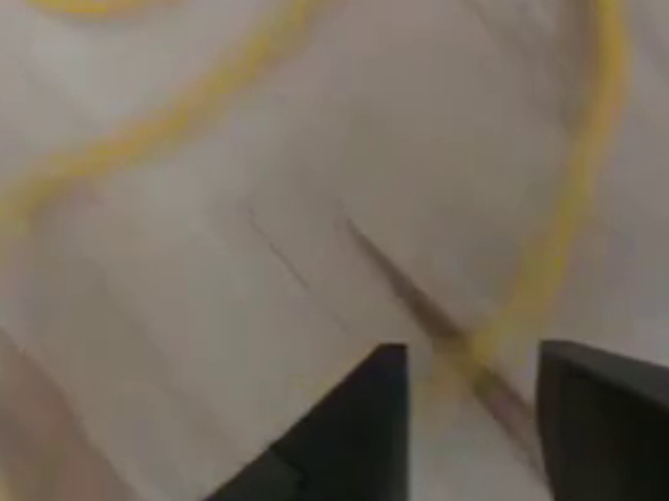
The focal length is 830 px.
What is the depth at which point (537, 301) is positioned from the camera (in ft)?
0.375

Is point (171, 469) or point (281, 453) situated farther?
point (171, 469)

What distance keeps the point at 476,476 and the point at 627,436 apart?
4.5cm

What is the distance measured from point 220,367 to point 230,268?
15 mm

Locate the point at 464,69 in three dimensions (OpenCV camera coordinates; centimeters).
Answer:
(1.8, -2.4, 11.0)

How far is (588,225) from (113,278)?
2.65 inches

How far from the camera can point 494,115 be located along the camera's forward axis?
110mm

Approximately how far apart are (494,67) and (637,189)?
2.6cm

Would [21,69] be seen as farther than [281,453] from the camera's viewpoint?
Yes

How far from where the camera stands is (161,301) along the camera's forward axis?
11.9 centimetres

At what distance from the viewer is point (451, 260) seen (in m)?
0.114

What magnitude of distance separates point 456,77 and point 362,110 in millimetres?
13

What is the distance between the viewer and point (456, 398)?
118mm

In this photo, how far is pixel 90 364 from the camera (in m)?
0.122

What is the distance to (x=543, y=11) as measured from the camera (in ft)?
0.352

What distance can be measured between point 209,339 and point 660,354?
0.210 feet

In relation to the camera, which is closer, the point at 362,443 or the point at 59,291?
the point at 362,443

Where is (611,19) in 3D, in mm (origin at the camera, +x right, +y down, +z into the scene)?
(37, -31, 107)

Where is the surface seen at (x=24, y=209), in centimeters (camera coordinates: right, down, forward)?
(-4.3, -0.6, 11.8)

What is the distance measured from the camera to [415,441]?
0.392 feet

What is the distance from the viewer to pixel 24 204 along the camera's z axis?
0.388 feet
